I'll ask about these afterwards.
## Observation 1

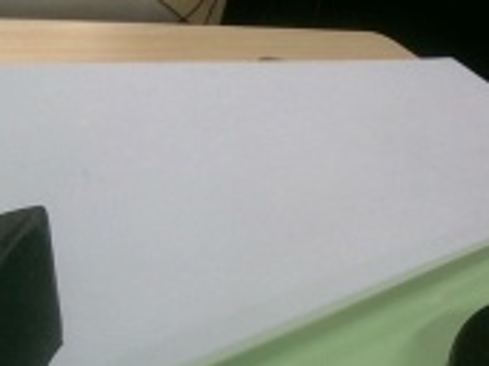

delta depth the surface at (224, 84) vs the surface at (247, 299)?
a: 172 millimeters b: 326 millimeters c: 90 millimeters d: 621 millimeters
a
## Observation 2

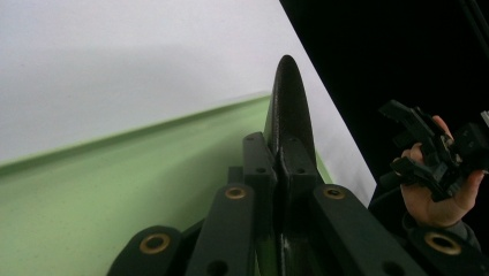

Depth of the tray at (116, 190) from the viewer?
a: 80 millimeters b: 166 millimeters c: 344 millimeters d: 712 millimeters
b
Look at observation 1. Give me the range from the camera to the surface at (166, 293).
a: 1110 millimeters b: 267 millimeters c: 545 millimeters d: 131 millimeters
b
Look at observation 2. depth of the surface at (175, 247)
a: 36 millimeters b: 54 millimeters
b
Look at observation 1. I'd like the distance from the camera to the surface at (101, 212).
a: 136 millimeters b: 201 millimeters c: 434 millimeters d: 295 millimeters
d
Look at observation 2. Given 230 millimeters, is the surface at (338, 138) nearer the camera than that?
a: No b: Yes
a
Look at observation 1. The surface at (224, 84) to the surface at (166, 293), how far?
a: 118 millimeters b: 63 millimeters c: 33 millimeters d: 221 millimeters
d
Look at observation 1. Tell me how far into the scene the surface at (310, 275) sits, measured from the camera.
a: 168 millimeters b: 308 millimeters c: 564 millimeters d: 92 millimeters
b
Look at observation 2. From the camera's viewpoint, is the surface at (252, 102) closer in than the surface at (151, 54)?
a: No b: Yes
a
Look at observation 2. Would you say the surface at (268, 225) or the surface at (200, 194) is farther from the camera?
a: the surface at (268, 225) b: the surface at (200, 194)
b
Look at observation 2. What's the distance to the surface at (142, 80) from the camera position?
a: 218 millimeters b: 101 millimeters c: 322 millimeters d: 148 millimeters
a
